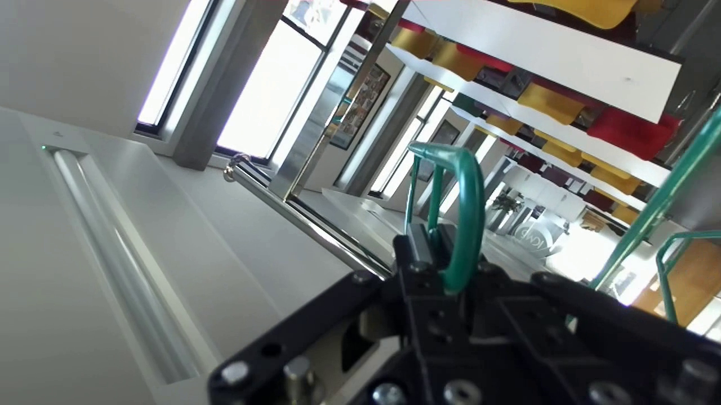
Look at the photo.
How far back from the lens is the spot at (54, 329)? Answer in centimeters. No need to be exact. 110
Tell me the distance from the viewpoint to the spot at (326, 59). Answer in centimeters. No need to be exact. 473
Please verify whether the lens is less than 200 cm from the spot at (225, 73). No.
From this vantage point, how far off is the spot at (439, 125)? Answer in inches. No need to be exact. 280
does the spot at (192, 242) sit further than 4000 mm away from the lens No.
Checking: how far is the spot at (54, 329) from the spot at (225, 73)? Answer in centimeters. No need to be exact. 306
